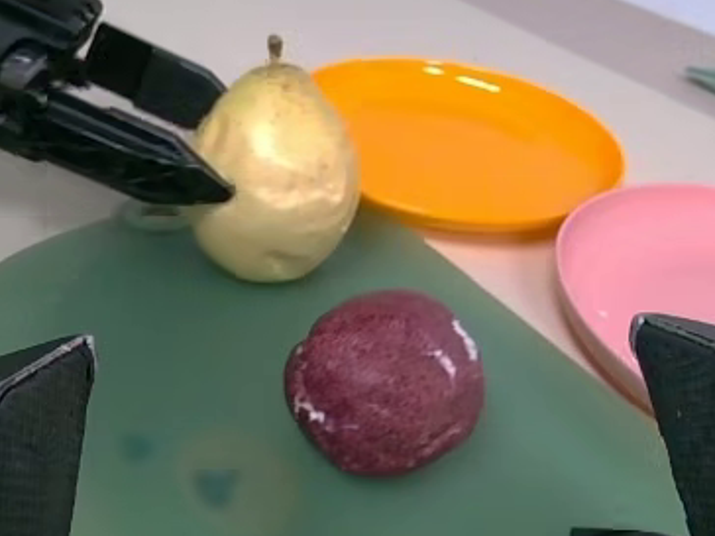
depth reading for the surface at [698, 466] ... 9 centimetres.
the surface at [698, 466] / the surface at [582, 393] distance ... 22 centimetres.
the surface at [22, 57] z distance from camera ... 27 centimetres.
closer to camera (the surface at [270, 224] vs the surface at [437, 266]) ... The surface at [270, 224].
camera depth of the surface at [578, 377] ... 31 centimetres.
